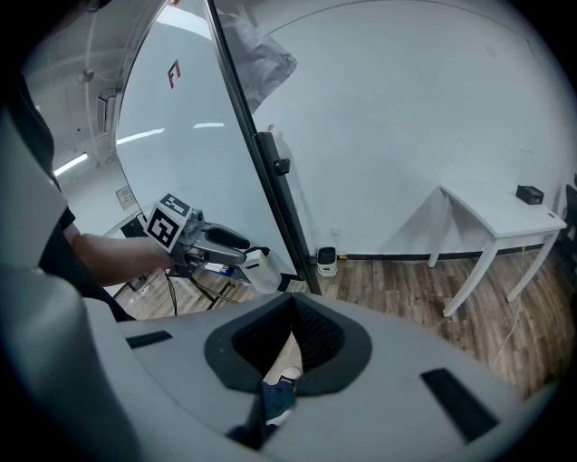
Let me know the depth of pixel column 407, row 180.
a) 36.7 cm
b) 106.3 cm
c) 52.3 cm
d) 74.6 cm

d)

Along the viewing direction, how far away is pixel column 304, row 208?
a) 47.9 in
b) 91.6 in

a)

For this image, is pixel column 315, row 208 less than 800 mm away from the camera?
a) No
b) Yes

a)

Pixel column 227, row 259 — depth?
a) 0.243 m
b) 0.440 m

a)

